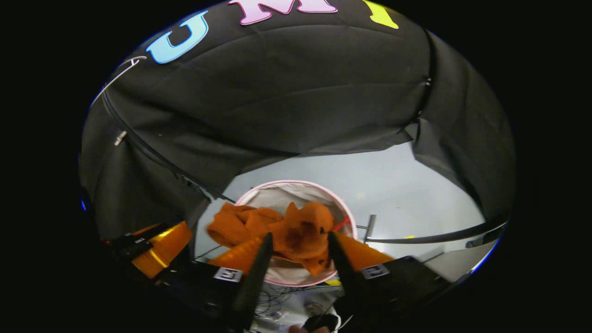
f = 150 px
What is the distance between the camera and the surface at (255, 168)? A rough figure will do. 109 cm
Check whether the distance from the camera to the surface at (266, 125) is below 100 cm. Yes
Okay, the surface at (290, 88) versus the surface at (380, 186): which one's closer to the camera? The surface at (290, 88)
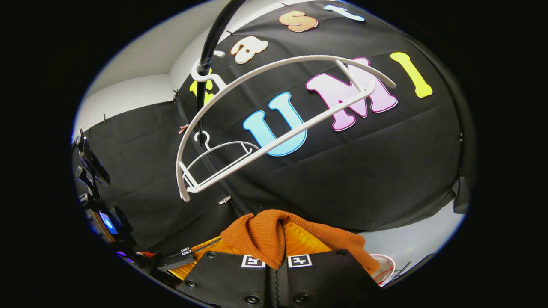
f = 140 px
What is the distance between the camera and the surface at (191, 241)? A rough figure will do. 74 cm
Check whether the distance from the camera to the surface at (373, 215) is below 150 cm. Yes
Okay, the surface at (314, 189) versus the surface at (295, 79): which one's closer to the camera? The surface at (295, 79)
